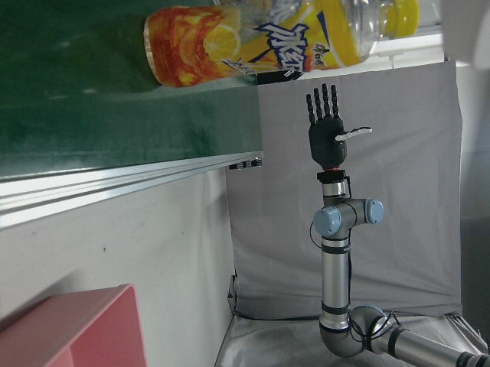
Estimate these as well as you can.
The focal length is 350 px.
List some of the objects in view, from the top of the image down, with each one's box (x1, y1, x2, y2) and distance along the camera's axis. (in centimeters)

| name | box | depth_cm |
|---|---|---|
| green chalkboard | [0, 0, 262, 181] | 19.3 |
| gray curtain | [227, 62, 462, 319] | 143.4 |
| pink plastic box | [0, 284, 147, 367] | 46.1 |

